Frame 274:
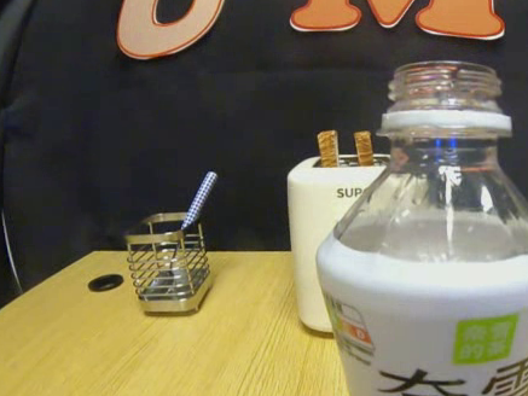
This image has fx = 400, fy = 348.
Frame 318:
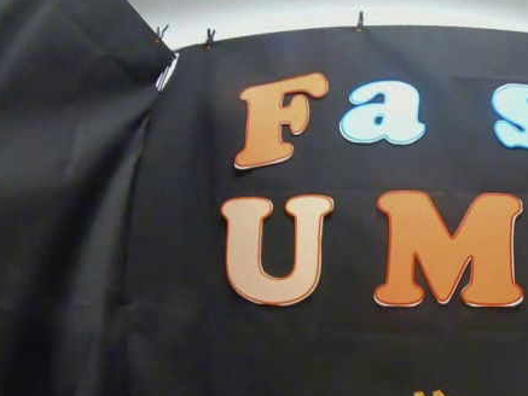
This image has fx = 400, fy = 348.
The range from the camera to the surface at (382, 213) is 87 cm.
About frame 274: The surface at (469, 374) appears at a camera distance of 6 cm.
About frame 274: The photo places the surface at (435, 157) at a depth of 8 cm.
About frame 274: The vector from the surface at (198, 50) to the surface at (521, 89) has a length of 53 cm.
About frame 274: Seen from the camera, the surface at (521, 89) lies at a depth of 50 cm.
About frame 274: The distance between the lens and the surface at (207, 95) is 64 cm.
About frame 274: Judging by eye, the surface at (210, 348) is 32 cm from the camera.
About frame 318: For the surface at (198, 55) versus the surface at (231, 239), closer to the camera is the surface at (231, 239).
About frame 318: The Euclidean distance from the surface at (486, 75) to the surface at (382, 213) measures 59 cm.
